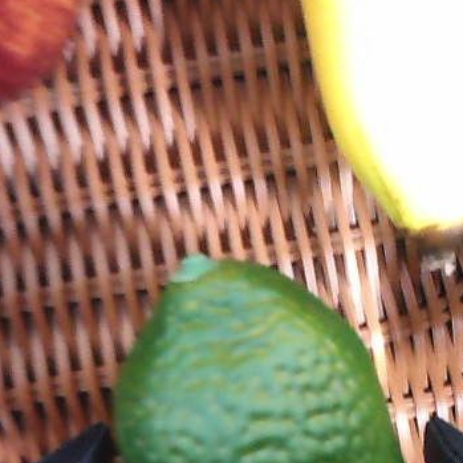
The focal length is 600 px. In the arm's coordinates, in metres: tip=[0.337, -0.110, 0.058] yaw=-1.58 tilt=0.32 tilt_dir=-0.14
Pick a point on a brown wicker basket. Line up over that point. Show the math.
Brown wicker basket: at (13, 235)
Going straight down, the gripper lands at: (274, 437)
Gap right in the image: about -0.062 m
Gap up in the image: about 0.043 m
Image right, in the arm's axes = (cos(yaw), sin(yaw)) = (cos(-1.58), sin(-1.58)) = (-0.009, -1.000)
Image up, in the arm's axes = (-sin(yaw), cos(yaw)) = (1.000, -0.009)
Move = gap right * image right + gap up * image up = -0.062 * (-0.009, -1.000) + 0.043 * (1.000, -0.009) = (0.044, 0.062) m
Target = tip + move = (0.337, -0.110) + (0.044, 0.062) = (0.381, -0.048) m
Distance to move = sqrt(0.044^2 + 0.062^2) = 0.076 m
Lined up before moving (within 0.02 m)? 0.076 >= 0.02, so no
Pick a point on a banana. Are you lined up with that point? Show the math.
Banana: at (411, 49)
Going straight down, the gripper lands at: (274, 437)
Gap right in the image: about 0.024 m
Gap up in the image: about 0.074 m
Image right, in the arm's axes = (cos(yaw), sin(yaw)) = (cos(-1.58), sin(-1.58)) = (-0.009, -1.000)
Image up, in the arm's axes = (-sin(yaw), cos(yaw)) = (1.000, -0.009)
Move = gap right * image right + gap up * image up = 0.024 * (-0.009, -1.000) + 0.074 * (1.000, -0.009) = (0.074, -0.025) m
Target = tip + move = (0.337, -0.110) + (0.074, -0.025) = (0.411, -0.135) m
Distance to move = sqrt(0.074^2 + (-0.025)^2) = 0.078 m
Lined up (within 0.02 m)? 0.078 >= 0.02, so no
